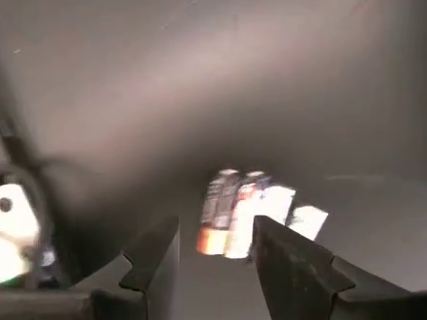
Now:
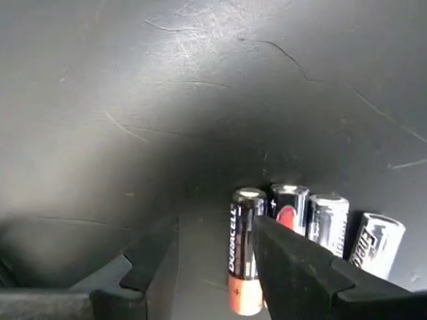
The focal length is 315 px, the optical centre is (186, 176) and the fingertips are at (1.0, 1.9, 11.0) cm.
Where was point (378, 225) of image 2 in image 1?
[308, 207]
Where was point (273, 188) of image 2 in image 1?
[247, 170]
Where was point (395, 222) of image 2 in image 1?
[321, 211]
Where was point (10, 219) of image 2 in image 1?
[55, 158]
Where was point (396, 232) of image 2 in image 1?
[319, 213]
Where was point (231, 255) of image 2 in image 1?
[207, 211]
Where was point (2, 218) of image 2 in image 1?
[50, 156]
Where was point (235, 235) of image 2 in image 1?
[213, 198]
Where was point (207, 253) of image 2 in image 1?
[188, 206]
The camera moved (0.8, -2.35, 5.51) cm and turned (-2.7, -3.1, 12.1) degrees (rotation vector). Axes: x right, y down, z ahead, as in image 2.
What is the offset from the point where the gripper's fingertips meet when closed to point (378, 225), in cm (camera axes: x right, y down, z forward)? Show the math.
Same point in image 1: (308, 207)
Lens distortion: small
With the camera's turn undone = (308, 207) rotated by (2.7, 3.1, -12.1) degrees = (330, 164)
Shift in y = 164 − 225 = -61 px
Pixels from centre = 164 − 176 = -12 px
Depth = (focal length × move down − pixels from centre × move ahead) ÷ shift = (315 × (-2.35) − (-12) × 5.51) ÷ (-61) = (-740.25 − (-66.12)) ÷ (-61) = -674.13 ÷ (-61) = 11.1 cm
Right of the camera = (x − centre x) × depth ÷ focal length = (378 − 186) × 11.1 ÷ 315 = 6.8 cm
Down from the camera = (y − centre y) × depth ÷ focal length = (225 − 176) × 11.1 ÷ 315 = 1.7 cm
Offset = (right, down, depth) − fingertips = (6.8, 1.7, 11.1) − (1.0, 1.9, 11.0) = (5.8, -0.2, 0.1) cm
Is that point where the fingertips would close? no
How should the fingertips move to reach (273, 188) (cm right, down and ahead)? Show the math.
Same point in image 1: (247, 170)
Lens distortion: small
With the camera's turn undone = (247, 170) rotated by (2.7, 3.1, -12.1) degrees = (261, 140)
Shift in y = 140 − 188 = -48 px
Pixels from centre = 140 − 176 = -36 px
Depth = (focal length × move down − pixels from centre × move ahead) ÷ shift = (315 × (-2.35) − (-36) × 5.51) ÷ (-48) = (-740.25 − (-198.36)) ÷ (-48) = -541.89 ÷ (-48) = 11.3 cm
Right of the camera = (x − centre x) × depth ÷ focal length = (273 − 186) × 11.3 ÷ 315 = 3.1 cm
Down from the camera = (y − centre y) × depth ÷ focal length = (188 − 176) × 11.3 ÷ 315 = 0.4 cm
Offset = (right, down, depth) − fingertips = (3.1, 0.4, 11.3) − (1.0, 1.9, 11.0) = (2.1, -1.5, 0.3) cm
Is that point where the fingertips would close? maybe
